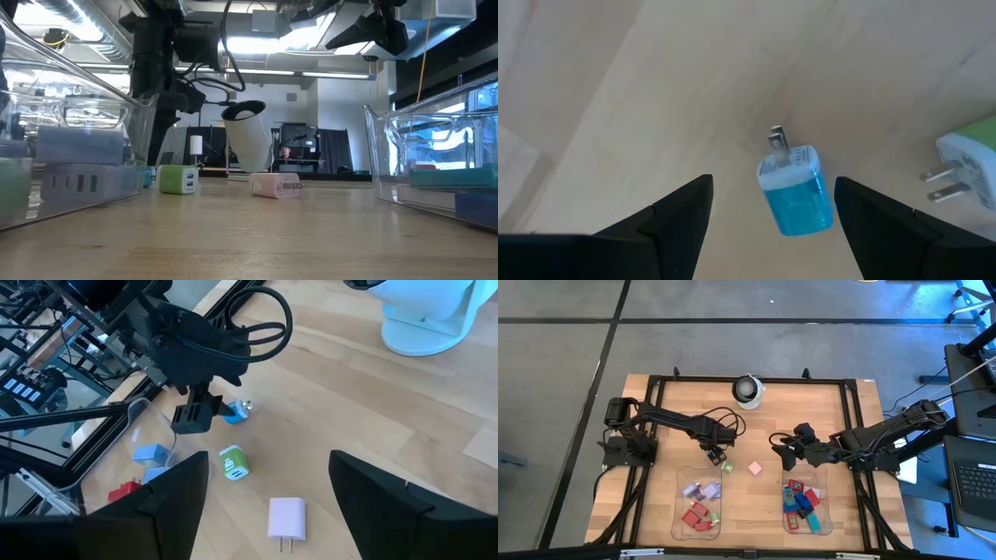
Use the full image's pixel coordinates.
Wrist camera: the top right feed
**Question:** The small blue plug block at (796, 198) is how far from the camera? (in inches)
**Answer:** 4.5 in

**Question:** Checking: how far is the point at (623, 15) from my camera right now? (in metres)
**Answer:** 0.126 m

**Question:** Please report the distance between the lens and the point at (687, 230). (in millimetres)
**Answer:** 77 mm

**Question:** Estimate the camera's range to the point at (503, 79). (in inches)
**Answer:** 5.6 in

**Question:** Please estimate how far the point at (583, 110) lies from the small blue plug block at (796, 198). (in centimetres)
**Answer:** 12.9 cm

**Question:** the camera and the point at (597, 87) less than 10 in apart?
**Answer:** Yes

